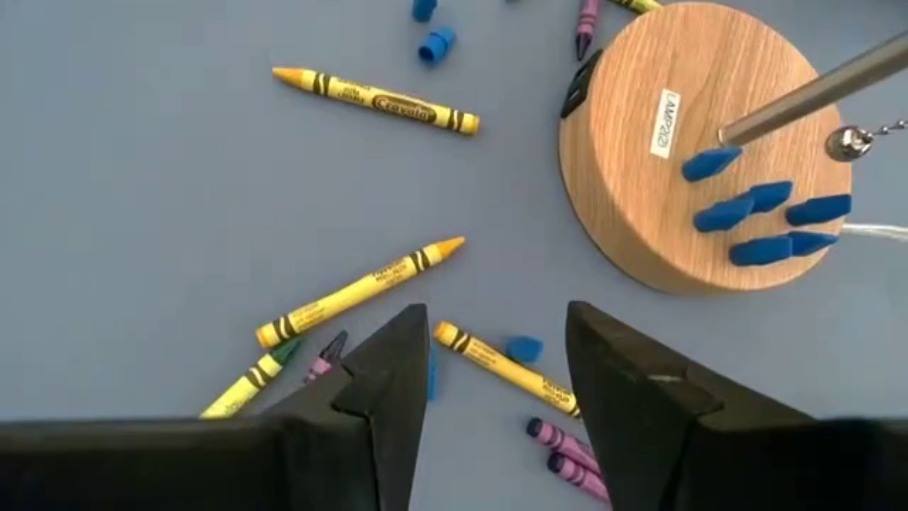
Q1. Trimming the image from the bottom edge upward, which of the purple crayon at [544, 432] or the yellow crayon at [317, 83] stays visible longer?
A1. the yellow crayon

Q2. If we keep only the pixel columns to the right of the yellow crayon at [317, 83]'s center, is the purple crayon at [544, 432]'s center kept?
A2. yes

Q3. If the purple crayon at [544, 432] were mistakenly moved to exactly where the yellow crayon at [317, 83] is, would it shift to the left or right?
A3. left

